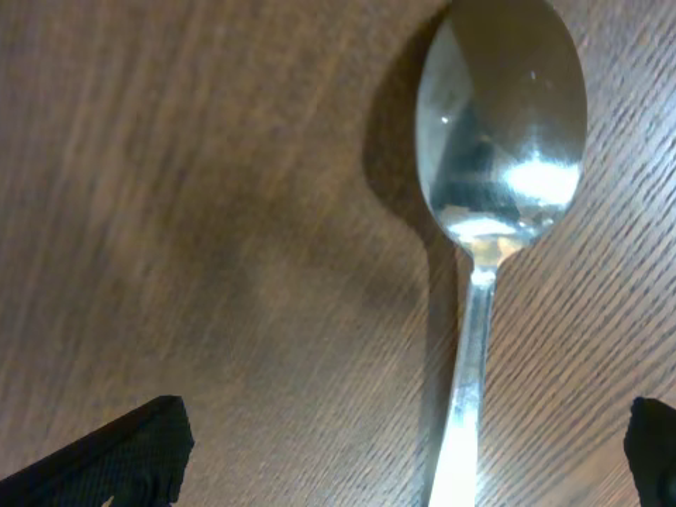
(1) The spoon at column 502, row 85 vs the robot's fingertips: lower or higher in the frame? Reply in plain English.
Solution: In the frame, the spoon at column 502, row 85 appears higher than the robot's fingertips.
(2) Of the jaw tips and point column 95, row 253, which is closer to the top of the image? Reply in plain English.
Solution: Point column 95, row 253 is closer to the top edge than the jaw tips.
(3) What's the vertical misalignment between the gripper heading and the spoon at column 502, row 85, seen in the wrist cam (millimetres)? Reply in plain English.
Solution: Nudge it 62 mm up.
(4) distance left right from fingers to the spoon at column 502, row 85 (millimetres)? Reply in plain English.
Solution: 23 mm right, approximately.
